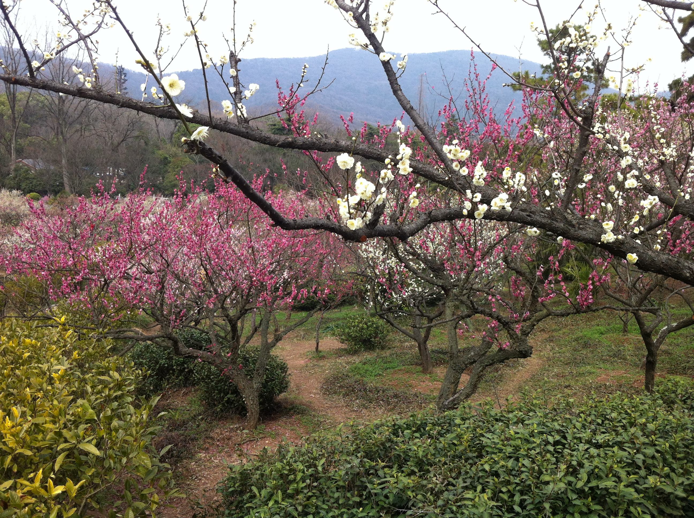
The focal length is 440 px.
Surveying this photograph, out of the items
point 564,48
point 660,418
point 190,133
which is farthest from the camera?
point 564,48

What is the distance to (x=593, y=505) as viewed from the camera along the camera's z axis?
224cm

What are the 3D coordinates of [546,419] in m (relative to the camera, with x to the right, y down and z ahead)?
(1.43, 1.16, 3.16)

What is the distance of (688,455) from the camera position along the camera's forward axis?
263 cm

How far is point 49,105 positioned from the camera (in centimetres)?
2595

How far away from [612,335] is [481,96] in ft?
20.9

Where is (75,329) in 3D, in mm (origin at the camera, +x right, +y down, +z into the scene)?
(-3175, 821, 5117)

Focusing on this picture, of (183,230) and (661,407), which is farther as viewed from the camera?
(183,230)

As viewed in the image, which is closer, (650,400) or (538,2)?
(538,2)

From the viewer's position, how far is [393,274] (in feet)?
29.5

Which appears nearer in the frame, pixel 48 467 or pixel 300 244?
pixel 48 467

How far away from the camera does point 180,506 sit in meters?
4.06

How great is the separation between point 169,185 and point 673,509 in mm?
27776

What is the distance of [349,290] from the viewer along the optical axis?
9586 millimetres

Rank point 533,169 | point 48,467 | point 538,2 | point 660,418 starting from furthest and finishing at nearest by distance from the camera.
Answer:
point 533,169
point 660,418
point 538,2
point 48,467

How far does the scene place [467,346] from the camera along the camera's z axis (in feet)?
31.3

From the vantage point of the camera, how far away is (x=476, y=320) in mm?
11617

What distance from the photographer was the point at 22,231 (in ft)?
43.3

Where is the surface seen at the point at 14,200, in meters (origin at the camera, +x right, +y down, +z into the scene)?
(-14.51, -2.55, 19.11)

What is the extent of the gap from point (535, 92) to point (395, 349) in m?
6.44

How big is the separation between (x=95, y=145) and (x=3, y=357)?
1136 inches

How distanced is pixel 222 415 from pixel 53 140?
28.7 m

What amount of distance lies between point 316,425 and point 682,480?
4.57 meters
